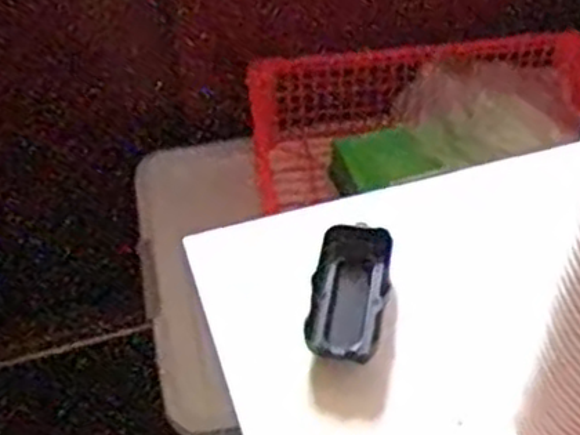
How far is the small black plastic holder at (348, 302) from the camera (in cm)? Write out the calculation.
Edge pixels: (361, 225), (339, 361)
Real size ≈ 9.6 cm
Size in pixels = √((361 - 339)² + (361 - 225)²) = 138 px
Focal length ≈ 890 px
Depth = focal length · real size / size in pixels = 890 · 9.6 / 138 = 61.9 cm
